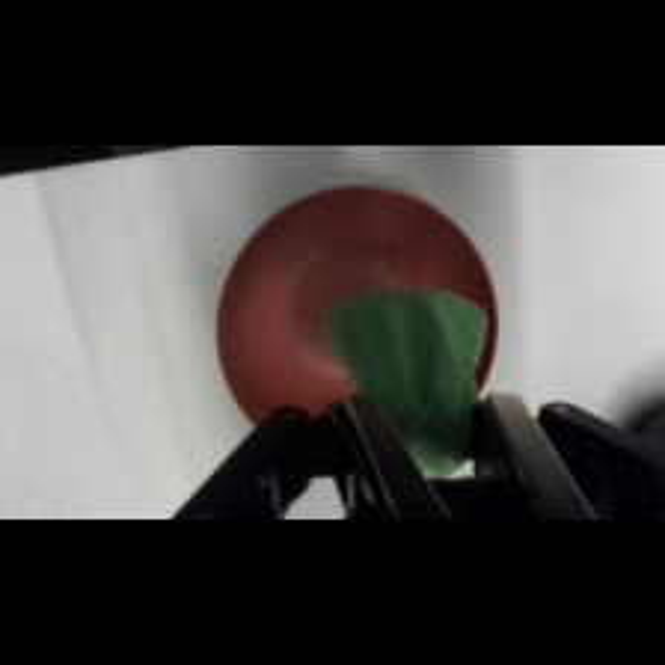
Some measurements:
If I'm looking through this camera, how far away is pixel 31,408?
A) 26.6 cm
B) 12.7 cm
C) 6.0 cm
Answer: A)
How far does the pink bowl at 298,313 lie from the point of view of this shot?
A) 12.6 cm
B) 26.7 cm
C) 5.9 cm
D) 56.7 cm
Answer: B)
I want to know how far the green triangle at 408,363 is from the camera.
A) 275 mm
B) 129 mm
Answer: B)
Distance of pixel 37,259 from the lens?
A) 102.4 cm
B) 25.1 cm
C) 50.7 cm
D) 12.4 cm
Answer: B)
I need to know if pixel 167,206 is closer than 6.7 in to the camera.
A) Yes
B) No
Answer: B)
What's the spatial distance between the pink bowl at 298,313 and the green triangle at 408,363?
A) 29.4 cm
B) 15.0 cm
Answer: B)
